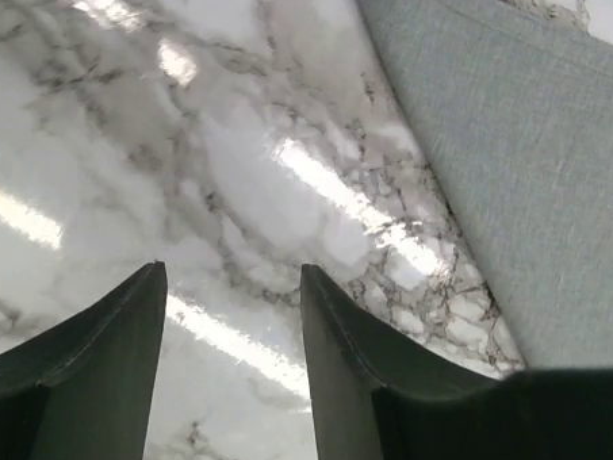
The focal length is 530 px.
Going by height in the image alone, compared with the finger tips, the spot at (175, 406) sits lower.
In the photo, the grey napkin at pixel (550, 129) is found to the right of the gripper.
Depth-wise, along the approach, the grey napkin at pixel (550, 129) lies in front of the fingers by 5.4 inches.
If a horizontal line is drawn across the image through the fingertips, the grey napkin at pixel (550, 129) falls above it.
